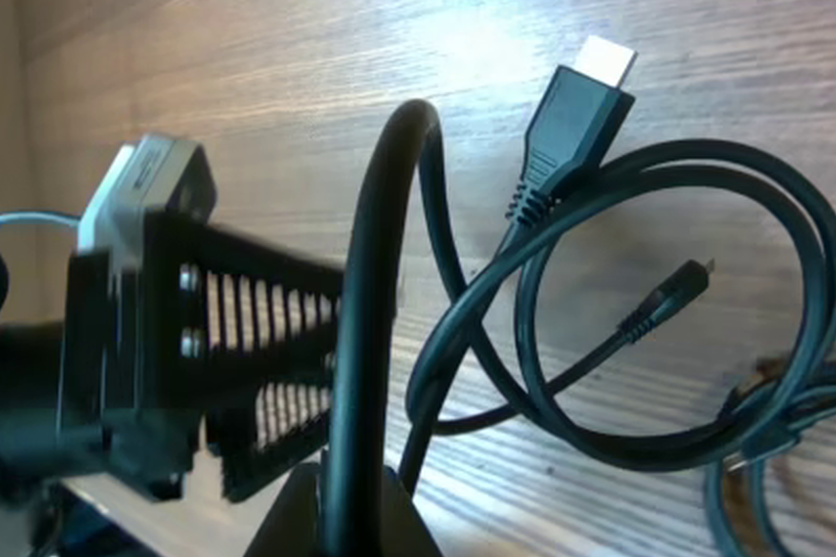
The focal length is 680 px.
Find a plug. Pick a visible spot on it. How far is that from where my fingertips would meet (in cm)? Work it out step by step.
Where the fingertips would meet: pixel (346, 496), depth ~ 9.5 cm
Plug: pixel (585, 105), depth ~ 16.7 cm
Forward = object depth - fingertip depth = 16.7 - 9.5 = 7.2 cm
Right of the fingertips ~ 5.9 cm
Down from the fingertips ~ -7.0 cm
Distance = sqrt(forward**2 + right**2 + down**2) = sqrt(7.2**2 + 5.9**2 + (-7.0)**2) = 11.6 cm
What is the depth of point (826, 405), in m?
0.248
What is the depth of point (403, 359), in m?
0.411
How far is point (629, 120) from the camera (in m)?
0.298
